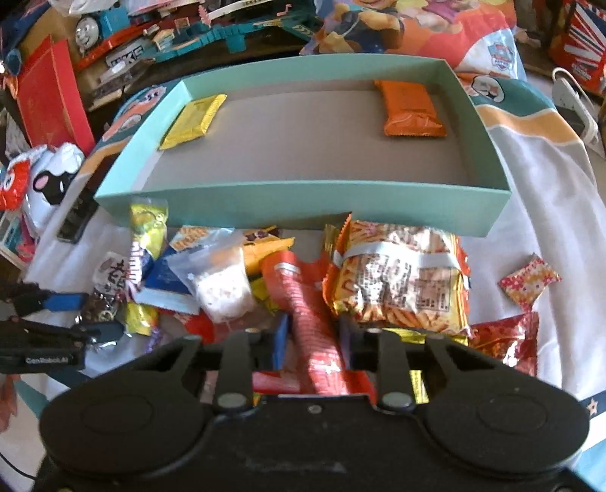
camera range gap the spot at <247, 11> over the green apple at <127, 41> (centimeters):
not found
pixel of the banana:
no banana in this image
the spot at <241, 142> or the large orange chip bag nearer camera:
large orange chip bag
